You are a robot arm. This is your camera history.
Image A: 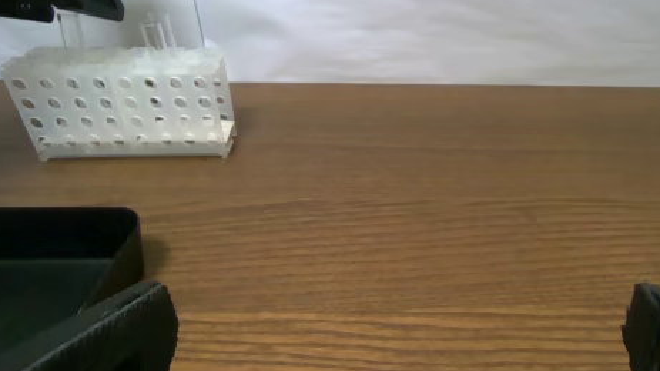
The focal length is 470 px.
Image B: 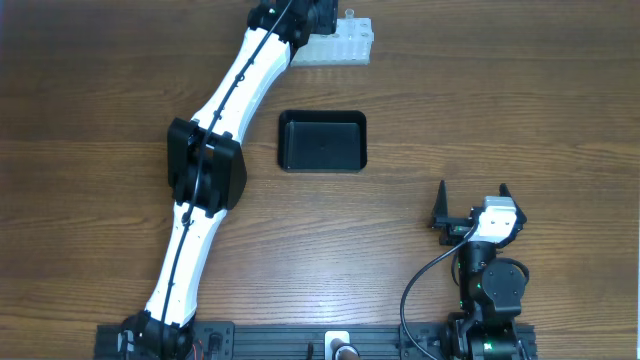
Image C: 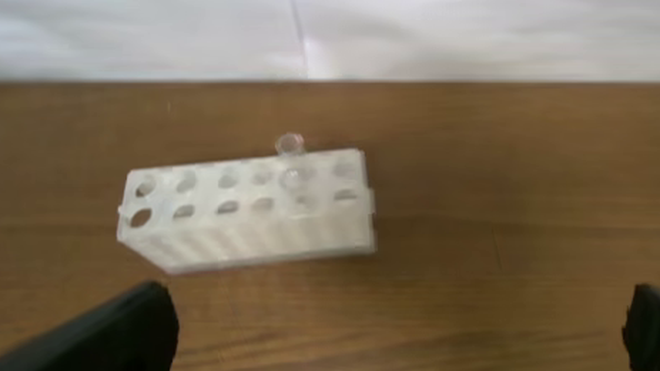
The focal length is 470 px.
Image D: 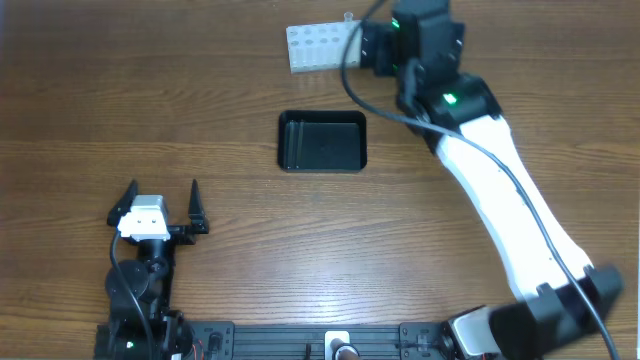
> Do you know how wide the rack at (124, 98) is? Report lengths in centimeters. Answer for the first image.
10.1
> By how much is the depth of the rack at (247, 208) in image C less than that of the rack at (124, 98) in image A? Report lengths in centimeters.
7.7
